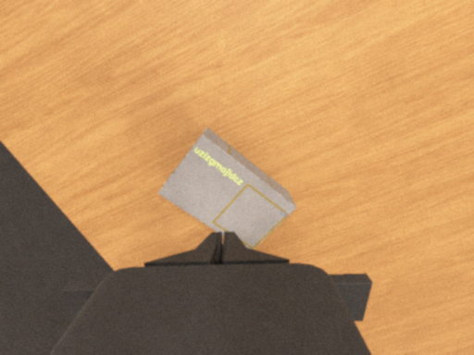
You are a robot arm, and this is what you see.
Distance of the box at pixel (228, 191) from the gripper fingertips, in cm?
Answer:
Looks like 6.2 centimetres.
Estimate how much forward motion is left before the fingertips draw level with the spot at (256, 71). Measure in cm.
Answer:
Roughly 9.8 centimetres ahead of the tips.
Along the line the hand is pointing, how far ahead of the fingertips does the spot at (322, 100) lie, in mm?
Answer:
Close to 100 millimetres.
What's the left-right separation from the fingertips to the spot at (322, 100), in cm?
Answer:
About 9.0 centimetres to the right, I think.
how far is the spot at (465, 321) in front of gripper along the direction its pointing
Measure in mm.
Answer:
It's 111 millimetres.
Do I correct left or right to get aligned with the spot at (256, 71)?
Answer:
Right, I think.
